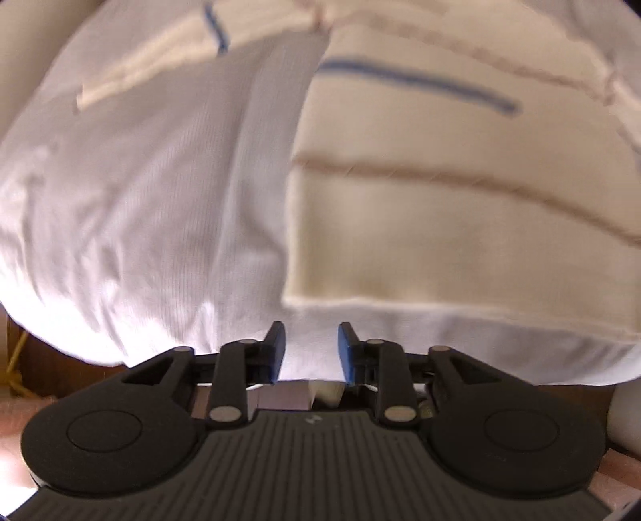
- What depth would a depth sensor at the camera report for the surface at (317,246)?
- Roughly 22.0 centimetres from the viewpoint.
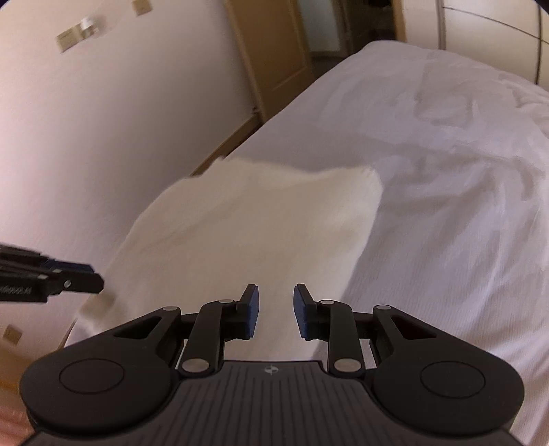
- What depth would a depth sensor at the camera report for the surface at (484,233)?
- Roughly 22.2 centimetres from the viewpoint.
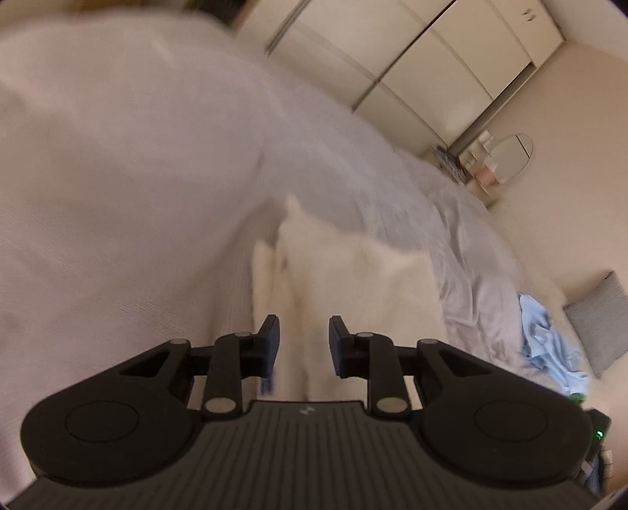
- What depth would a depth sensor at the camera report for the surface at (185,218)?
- Roughly 25.1 centimetres from the viewpoint.
